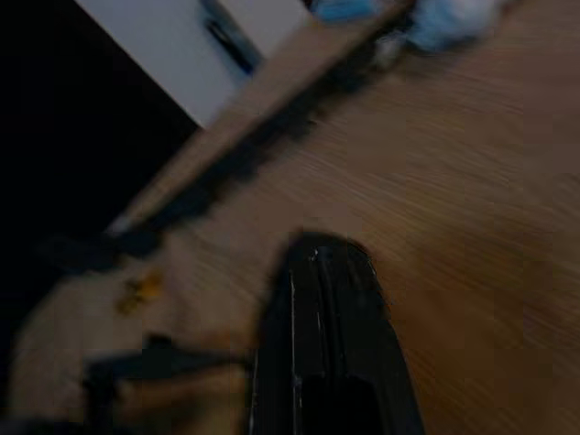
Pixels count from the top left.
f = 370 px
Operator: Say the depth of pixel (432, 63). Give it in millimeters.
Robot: 250 mm
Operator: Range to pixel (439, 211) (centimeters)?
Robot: 17.9 cm
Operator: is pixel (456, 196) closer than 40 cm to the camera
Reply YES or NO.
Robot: YES
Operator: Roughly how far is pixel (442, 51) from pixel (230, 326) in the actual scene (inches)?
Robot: 8.9 in
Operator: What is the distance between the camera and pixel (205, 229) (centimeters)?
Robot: 29.1 cm
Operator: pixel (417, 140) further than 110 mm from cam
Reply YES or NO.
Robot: YES
